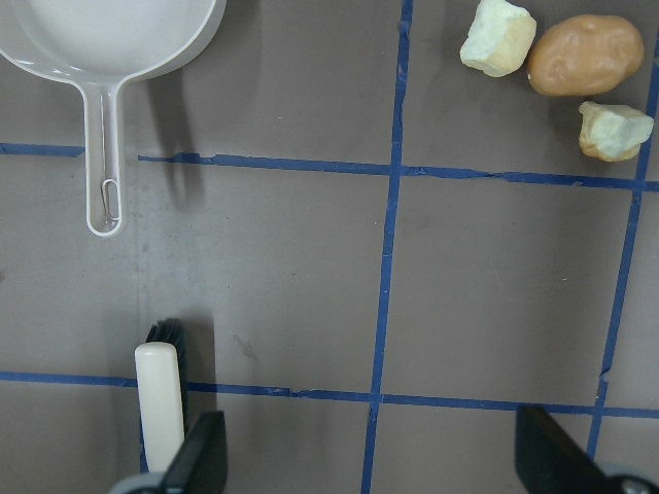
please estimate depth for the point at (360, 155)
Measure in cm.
46.2 centimetres.
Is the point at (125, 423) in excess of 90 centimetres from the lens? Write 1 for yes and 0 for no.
0
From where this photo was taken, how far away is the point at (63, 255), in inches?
19.0 inches.
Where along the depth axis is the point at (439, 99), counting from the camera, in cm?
45.2 centimetres.
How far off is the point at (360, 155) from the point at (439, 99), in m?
0.090 metres.
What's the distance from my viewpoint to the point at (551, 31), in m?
0.414 metres.
